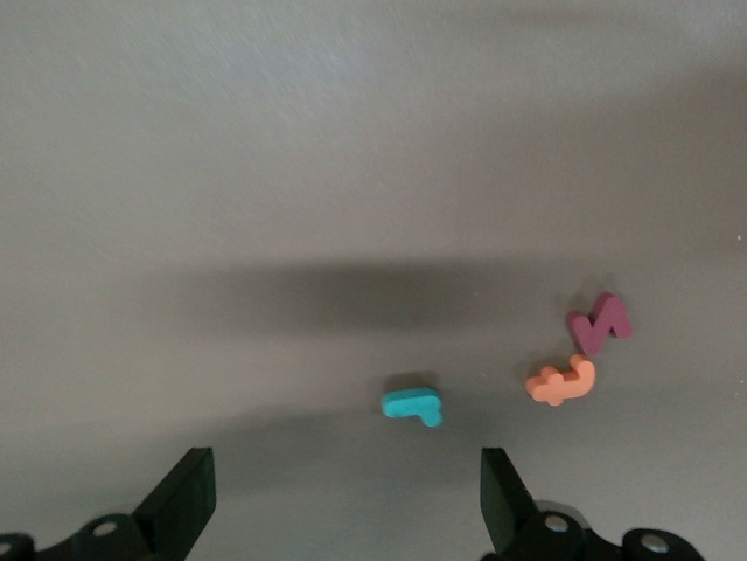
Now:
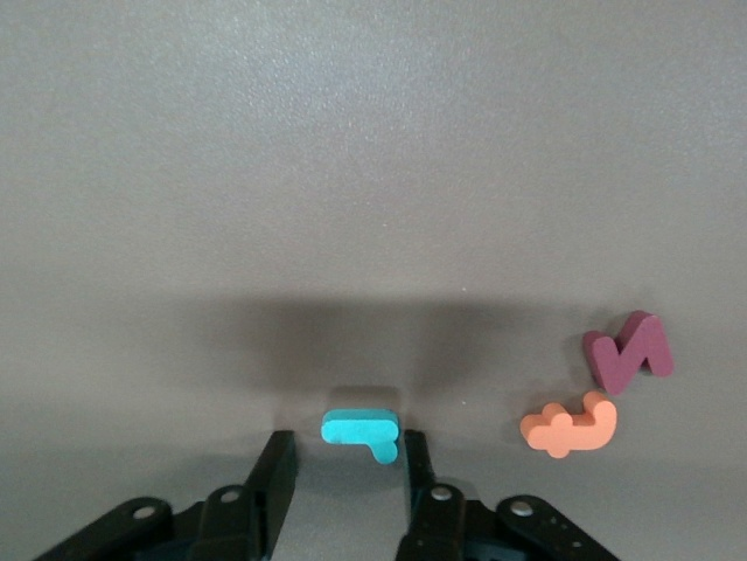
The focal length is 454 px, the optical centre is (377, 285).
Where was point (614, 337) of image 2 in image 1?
[588, 314]
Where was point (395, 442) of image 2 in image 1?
[438, 410]
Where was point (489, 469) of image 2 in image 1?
[506, 419]
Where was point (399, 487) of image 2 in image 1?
[441, 441]
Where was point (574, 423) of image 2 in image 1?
[565, 379]
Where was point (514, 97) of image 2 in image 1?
[500, 150]
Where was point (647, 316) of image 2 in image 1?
[610, 296]
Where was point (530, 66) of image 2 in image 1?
[510, 126]
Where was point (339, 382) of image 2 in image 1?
[390, 370]
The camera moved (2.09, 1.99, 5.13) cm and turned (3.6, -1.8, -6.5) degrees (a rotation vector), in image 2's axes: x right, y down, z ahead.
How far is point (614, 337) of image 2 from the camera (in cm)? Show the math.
Match in image 1: (588, 314)
Lens distortion: small
Corrected for the turn = (588, 314) rotated by (-3.6, 1.8, 6.5) degrees = (601, 369)
Disparity in y = 369 - 337 = 32 px
Pixels from centre = 369 - 285 = 84 px
Depth = (focal length * move down - pixels from centre * move ahead) / disparity = (454 * 1.99 - 84 * 5.13) / 32 = (903.46 - 430.92) / 32 = 472.54 / 32 = 14.8 cm
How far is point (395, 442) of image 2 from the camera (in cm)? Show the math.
Match in image 1: (438, 410)
Lens distortion: small
Corrected for the turn = (438, 410) rotated by (-3.6, 1.8, 6.5) degrees = (437, 449)
Disparity in x = 437 - 395 = 42 px
Pixels from centre = 437 - 377 = 60 px
Depth = (focal length * move right - pixels from centre * move ahead) / disparity = (454 * 2.09 - 60 * 5.13) / 42 = (948.86 - 307.8) / 42 = 641.06 / 42 = 15.3 cm
